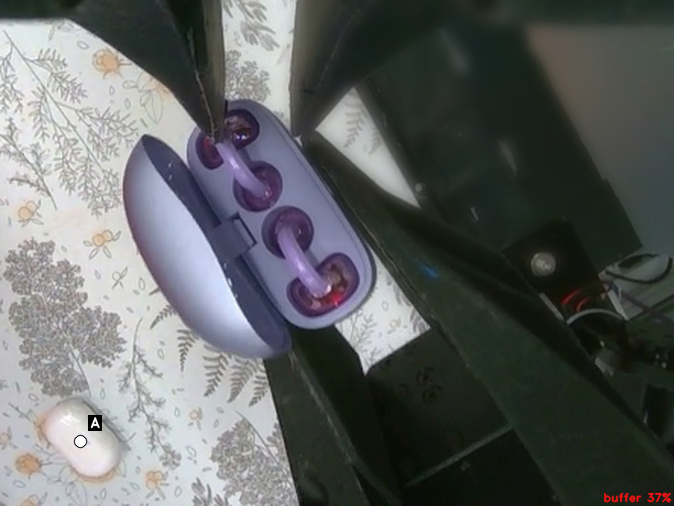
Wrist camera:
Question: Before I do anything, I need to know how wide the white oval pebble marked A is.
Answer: 1.5 inches

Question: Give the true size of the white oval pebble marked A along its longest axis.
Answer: 2.8 inches

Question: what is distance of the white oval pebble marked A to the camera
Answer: 18.4 inches

